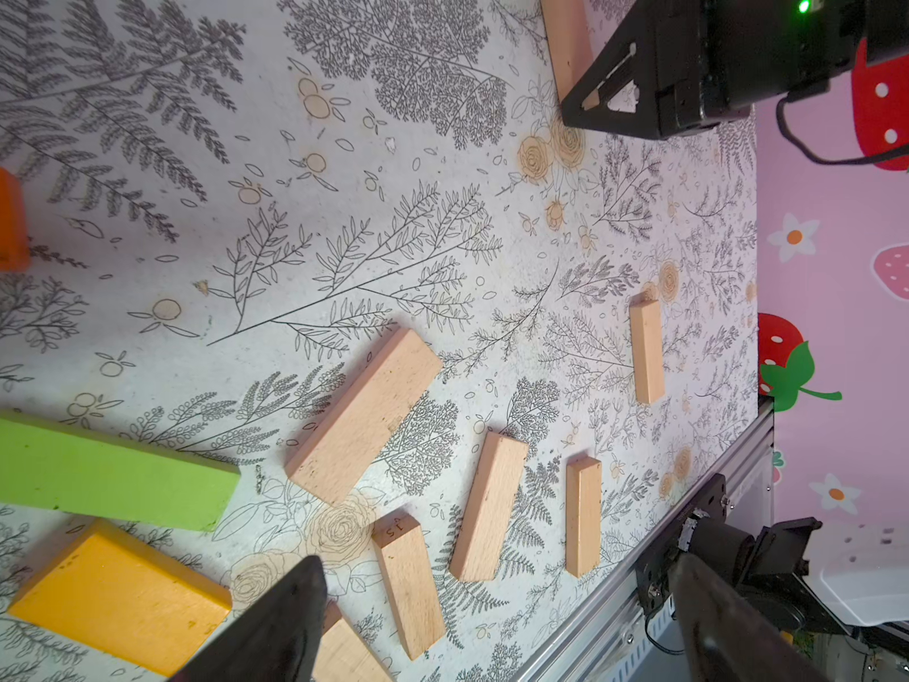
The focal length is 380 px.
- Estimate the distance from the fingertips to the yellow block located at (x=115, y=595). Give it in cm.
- 15.6 cm
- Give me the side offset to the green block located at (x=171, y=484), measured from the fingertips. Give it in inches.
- Left 5.2 in
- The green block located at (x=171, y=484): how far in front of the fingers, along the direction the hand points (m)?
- 0.050 m
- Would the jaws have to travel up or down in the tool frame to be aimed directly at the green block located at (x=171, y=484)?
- Down
